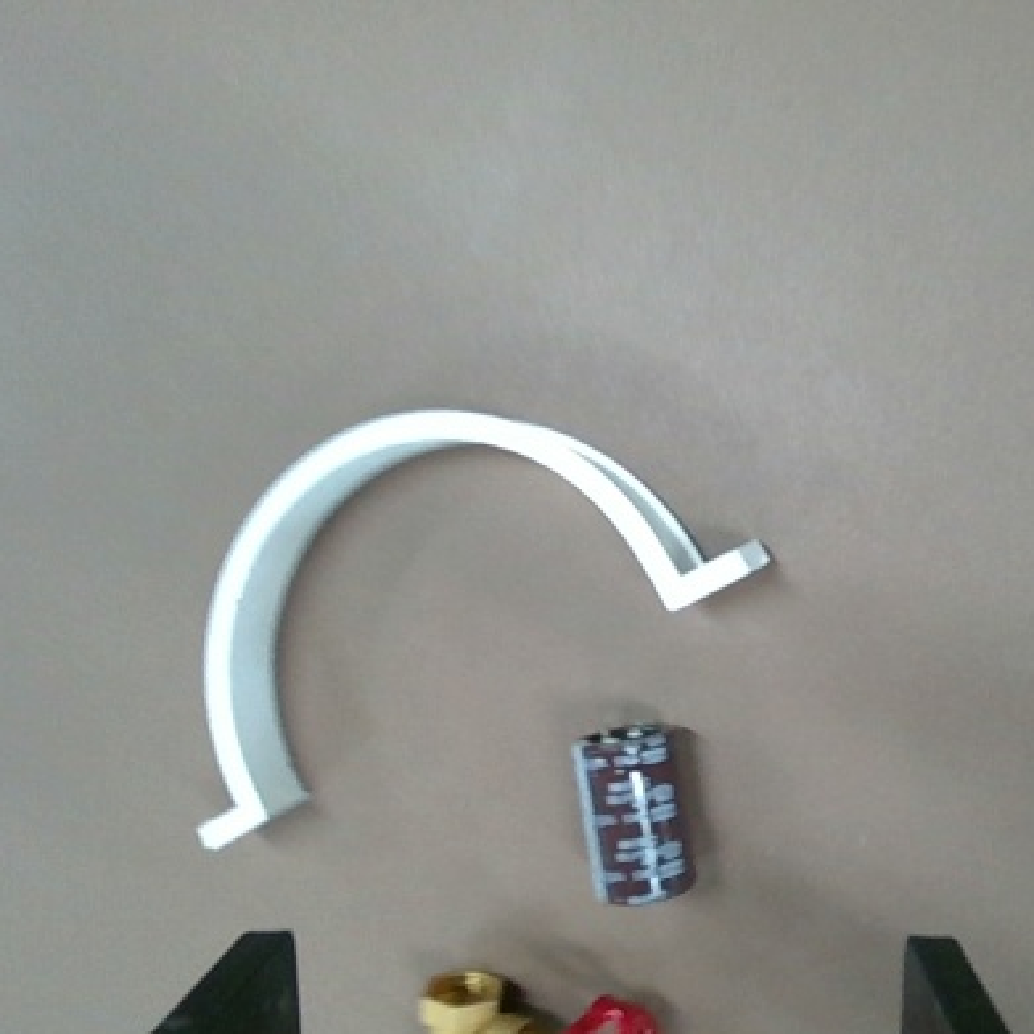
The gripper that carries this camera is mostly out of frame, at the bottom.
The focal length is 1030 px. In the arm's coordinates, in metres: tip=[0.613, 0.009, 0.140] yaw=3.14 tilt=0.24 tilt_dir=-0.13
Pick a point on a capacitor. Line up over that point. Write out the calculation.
Capacitor: at (633, 810)
Going straight down, the gripper lands at: (747, 785)
Gap right in the picture ≈ -0.028 m
Gap up in the picture ≈ -0.002 m
Picture right, in the arm's axes = (cos(yaw), sin(yaw)) = (cos(3.14), sin(3.14)) = (-1.000, 0.002)
Picture up, in the arm's axes = (-sin(yaw), cos(yaw)) = (-0.002, -1.000)
Move = gap right × picture right + gap up × picture up = -0.028 × (-1.000, 0.002) + (-0.002) × (-0.002, -1.000) = (0.028, 0.002) m
Goal = tip + move = (0.613, 0.009) + (0.028, 0.002) = (0.641, 0.011) m
Length of the move = √(0.028² + 0.002²) = 0.028 m
Lined up to begin with (within 0.02 m)? 0.028 ≥ 0.02, so no
